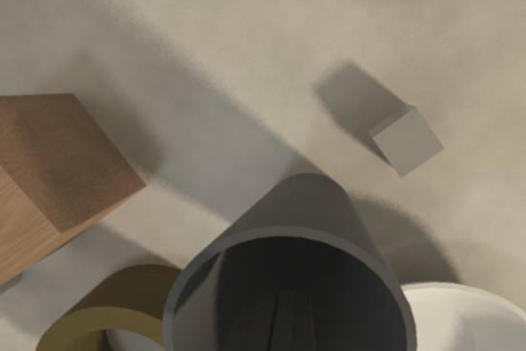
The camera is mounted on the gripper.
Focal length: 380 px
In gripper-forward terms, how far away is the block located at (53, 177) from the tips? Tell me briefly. 5.0 centimetres forward.
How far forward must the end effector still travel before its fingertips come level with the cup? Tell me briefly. 6.5 centimetres in the pointing direction.
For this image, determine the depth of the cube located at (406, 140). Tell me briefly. 18.5 centimetres from the camera.
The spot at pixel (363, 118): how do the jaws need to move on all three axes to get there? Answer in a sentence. You'd move 3.7 centimetres right, 5.2 centimetres up and 10.3 centimetres forward.
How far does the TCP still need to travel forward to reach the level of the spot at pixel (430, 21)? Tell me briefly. About 10.3 centimetres, forward only.
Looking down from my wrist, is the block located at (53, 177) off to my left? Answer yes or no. Yes.
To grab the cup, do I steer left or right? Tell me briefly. Right, judging by the image.
